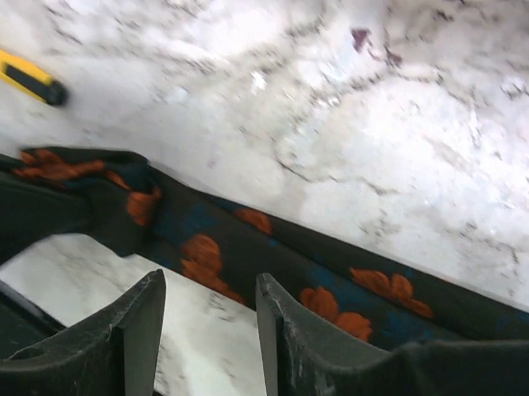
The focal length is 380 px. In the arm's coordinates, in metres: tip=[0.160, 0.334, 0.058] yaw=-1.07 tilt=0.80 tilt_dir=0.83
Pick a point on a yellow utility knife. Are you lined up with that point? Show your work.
Yellow utility knife: at (7, 66)
Where the gripper would land if lowered vertically: (235, 265)
Gap right in the image: about -0.124 m
Gap up in the image: about 0.103 m
Image right, in the arm's axes = (cos(yaw), sin(yaw)) = (cos(-1.07), sin(-1.07)) = (0.480, -0.877)
Image up, in the arm's axes = (-sin(yaw), cos(yaw)) = (0.877, 0.480)
Move = gap right * image right + gap up * image up = -0.124 * (0.480, -0.877) + 0.103 * (0.877, 0.480) = (0.031, 0.158) m
Target = tip + move = (0.160, 0.334) + (0.031, 0.158) = (0.191, 0.492) m
Length of the move = sqrt(0.031^2 + 0.158^2) = 0.161 m
Lined up (within 0.02 m)? 0.161 >= 0.02, so no
